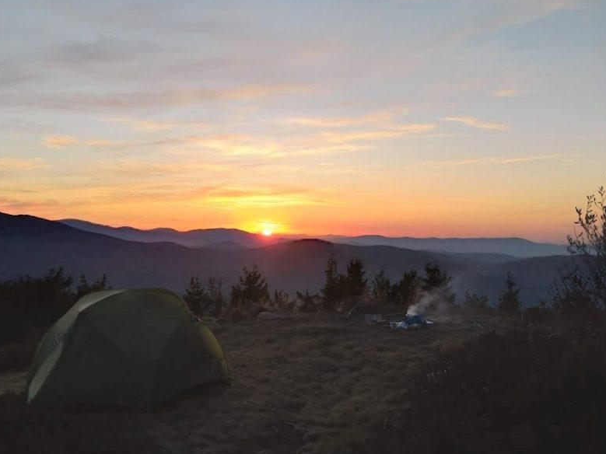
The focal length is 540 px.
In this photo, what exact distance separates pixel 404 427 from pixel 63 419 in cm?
537

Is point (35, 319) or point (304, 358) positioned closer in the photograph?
point (304, 358)

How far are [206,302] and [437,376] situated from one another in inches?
778

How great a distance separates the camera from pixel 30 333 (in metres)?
16.3

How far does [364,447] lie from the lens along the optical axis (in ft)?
25.8

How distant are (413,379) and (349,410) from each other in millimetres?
1563

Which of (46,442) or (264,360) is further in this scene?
(264,360)

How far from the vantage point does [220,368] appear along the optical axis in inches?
442

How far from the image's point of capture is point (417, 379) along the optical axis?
10.4 metres

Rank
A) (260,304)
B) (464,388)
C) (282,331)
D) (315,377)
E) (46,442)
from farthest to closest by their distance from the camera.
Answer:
(260,304) → (282,331) → (315,377) → (464,388) → (46,442)

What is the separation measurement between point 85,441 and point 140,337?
2597mm

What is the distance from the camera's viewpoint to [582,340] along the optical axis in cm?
996

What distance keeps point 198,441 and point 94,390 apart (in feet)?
7.63

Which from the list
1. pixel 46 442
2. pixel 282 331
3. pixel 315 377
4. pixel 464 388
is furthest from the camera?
pixel 282 331

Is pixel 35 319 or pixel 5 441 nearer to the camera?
pixel 5 441

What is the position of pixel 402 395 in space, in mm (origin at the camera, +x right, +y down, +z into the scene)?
(1785, 3038, 9848)

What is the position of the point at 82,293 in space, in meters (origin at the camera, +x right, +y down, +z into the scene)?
(-9.12, 2.75, 21.80)

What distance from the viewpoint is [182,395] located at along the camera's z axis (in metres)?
10.3

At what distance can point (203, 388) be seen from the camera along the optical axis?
1085 cm

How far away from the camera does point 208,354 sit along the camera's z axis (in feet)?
36.1

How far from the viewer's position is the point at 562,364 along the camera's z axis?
8902mm

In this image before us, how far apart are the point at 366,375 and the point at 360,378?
18 centimetres

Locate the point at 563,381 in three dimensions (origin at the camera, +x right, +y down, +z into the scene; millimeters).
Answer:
(3944, 2344, 8402)
